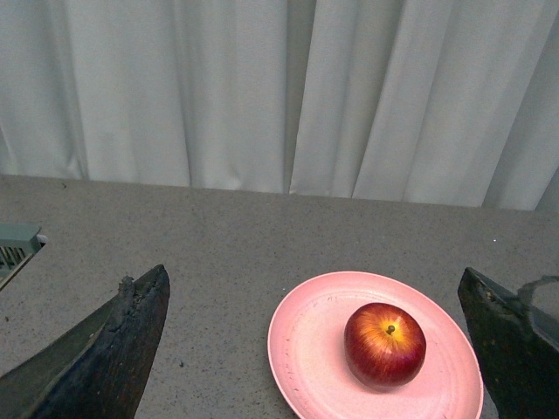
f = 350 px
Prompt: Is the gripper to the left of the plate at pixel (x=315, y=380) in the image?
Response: yes

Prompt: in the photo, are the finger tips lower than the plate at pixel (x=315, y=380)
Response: no

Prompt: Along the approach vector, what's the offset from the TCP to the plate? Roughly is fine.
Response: about 150 mm

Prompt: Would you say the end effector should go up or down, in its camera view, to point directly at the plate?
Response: down

